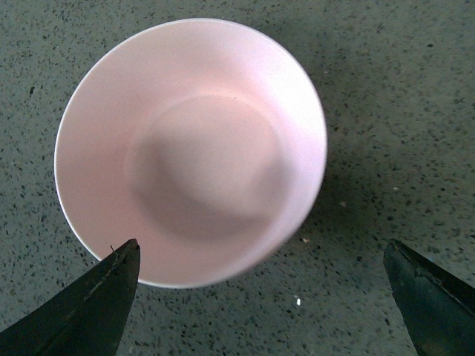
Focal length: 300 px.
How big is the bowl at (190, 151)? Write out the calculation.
Actual size ~ 11.9 cm
Opposite edges: (68, 222), (311, 83)
Size in the image = sqrt((311 - 68)**2 + (222 - 83)**2) = 280 px
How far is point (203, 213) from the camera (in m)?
0.159
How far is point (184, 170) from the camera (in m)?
0.166
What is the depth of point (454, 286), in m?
0.075
